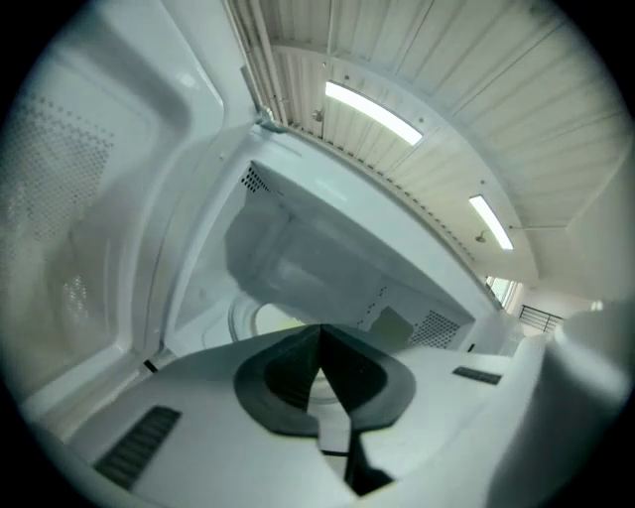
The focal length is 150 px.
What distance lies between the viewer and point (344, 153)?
250.7 centimetres

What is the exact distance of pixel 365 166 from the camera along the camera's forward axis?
8.312ft
